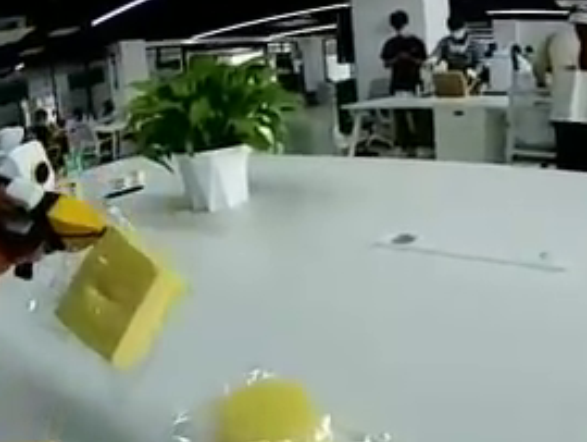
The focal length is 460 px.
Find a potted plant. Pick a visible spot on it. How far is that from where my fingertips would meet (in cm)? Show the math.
Where the fingertips would meet: at (378, 435), depth ≈ 12.8 cm
Potted plant: at (198, 120), depth ≈ 78.6 cm
Forward = object depth - fingertip depth = 78.6 - 12.8 = 65.8 cm
Right of the fingertips ≈ -27.0 cm
Down from the fingertips ≈ -28.7 cm
Total distance = √(forward² + right² + down²) = √(65.8² + (-27.0)² + (-28.7)²) = 76.7 cm
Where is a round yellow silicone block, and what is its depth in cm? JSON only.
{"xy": [272, 430], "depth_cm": 28.1}
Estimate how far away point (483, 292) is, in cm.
51.4
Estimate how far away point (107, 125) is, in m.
5.619
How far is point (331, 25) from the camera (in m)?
6.126
